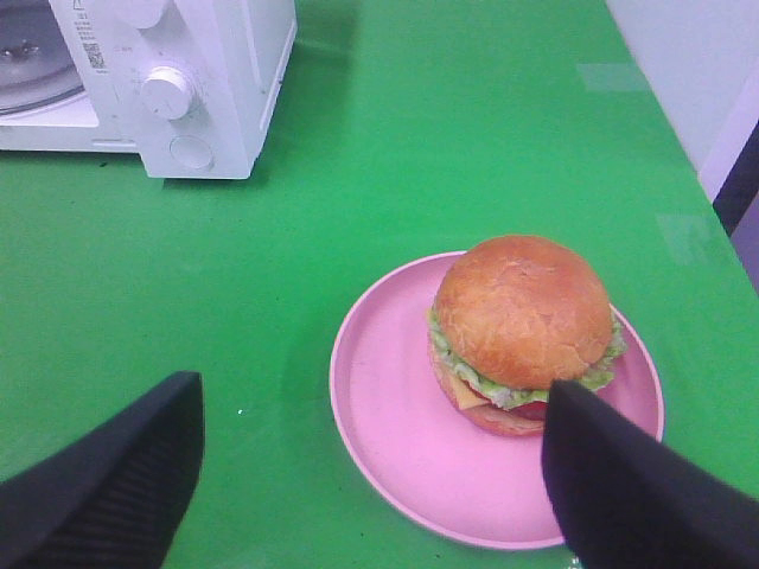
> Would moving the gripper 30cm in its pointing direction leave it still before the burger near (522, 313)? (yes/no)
No.
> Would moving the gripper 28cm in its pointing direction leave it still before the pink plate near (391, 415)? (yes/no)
No.
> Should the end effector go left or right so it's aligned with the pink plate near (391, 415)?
Right.
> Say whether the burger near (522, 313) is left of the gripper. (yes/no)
No.
